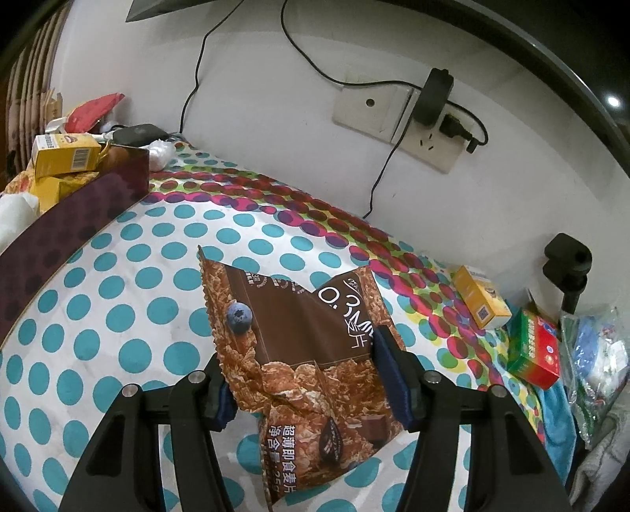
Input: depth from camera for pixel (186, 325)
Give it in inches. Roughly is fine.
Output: 6
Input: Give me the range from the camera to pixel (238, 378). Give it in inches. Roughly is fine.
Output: 3
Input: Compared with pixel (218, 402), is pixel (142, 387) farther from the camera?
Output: yes
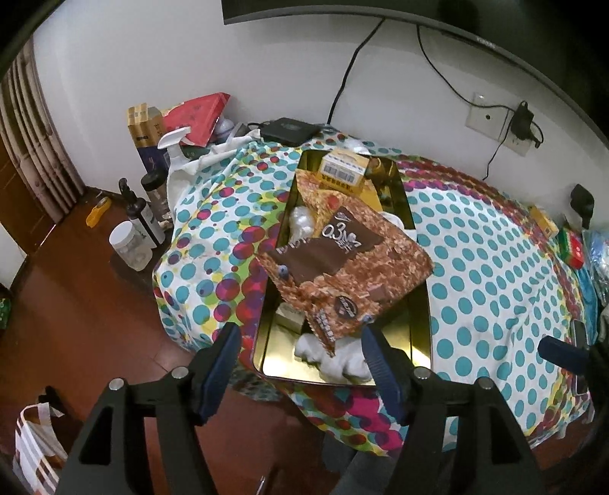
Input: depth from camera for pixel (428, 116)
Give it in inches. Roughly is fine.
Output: 15
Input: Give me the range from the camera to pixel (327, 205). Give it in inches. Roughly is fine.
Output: 10
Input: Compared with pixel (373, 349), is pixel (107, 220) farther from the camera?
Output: yes
